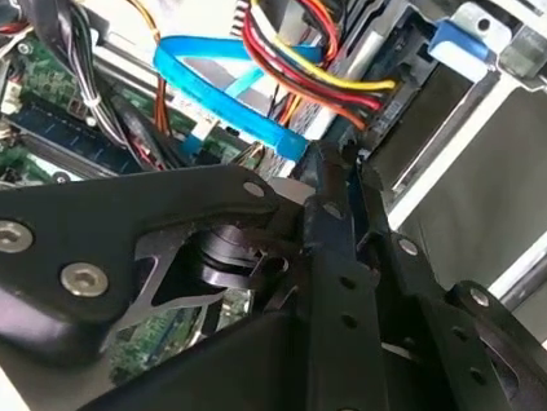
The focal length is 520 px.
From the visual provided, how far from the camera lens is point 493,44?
13.7 centimetres

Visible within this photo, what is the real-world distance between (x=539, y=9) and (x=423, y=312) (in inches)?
3.24

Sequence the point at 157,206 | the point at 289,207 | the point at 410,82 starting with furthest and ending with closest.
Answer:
the point at 410,82 > the point at 289,207 > the point at 157,206

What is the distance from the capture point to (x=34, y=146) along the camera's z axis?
31.0 cm

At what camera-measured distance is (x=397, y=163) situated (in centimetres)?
16.5

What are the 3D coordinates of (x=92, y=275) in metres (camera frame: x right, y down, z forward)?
(-0.025, 0.010, 0.072)

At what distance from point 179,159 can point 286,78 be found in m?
0.118

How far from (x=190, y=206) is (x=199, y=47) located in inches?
4.59

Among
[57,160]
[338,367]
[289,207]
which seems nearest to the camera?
[338,367]

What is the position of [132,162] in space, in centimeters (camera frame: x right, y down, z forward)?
(-8.4, -2.6, 31.2)

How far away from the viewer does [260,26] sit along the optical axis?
0.515 ft

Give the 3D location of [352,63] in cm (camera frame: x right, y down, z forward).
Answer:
(2.4, -4.3, 15.6)

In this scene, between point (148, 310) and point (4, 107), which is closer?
point (148, 310)

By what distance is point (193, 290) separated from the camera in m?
0.107

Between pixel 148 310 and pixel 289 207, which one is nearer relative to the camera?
pixel 148 310

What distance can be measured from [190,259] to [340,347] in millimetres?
44

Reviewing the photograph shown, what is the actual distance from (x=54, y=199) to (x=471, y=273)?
19.1 centimetres

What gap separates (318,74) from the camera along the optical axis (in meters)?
0.151

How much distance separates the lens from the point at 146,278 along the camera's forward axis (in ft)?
0.311

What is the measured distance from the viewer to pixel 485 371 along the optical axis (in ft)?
0.274

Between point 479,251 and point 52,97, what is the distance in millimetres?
254

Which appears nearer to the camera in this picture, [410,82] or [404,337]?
[404,337]

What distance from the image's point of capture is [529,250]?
16.0 cm
